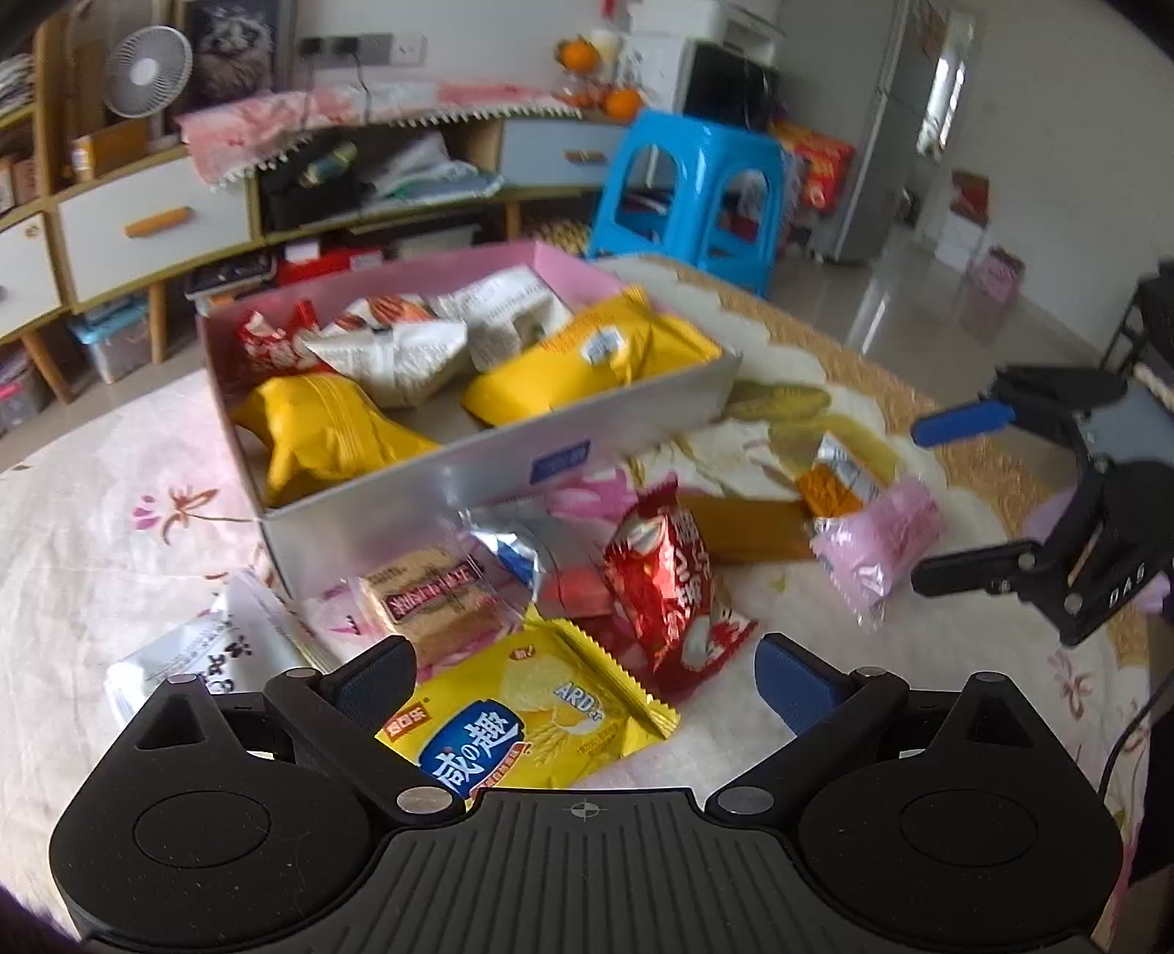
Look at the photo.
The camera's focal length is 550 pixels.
- If both were the same real size, which would look bigger in the photo: the yellow cracker packet at (617, 343) or the white packet at (250, 637)?
- The white packet
- Which direction word would guide someone correctly about where the white packet at (250, 637) is relative to the red-and-white packet at (658, 571), right or left?
- Left
- On a mirror-reversed display of this view, which side of the white packet at (250, 637) would the yellow cracker packet at (617, 343) show up on, right or left?
- Left
